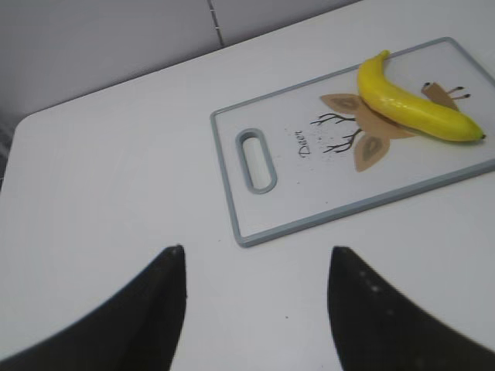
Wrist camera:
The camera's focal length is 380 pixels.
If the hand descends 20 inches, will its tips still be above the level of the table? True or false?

False.

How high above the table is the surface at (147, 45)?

Its height is 2 inches.

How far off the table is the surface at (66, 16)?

Its height is 5 inches.

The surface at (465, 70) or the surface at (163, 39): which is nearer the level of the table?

It's the surface at (465, 70).

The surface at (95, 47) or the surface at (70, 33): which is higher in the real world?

It's the surface at (70, 33).

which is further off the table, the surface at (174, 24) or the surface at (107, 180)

It's the surface at (174, 24).

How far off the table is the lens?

It's 15 inches up.

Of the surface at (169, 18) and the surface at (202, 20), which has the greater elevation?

The surface at (169, 18) is higher.

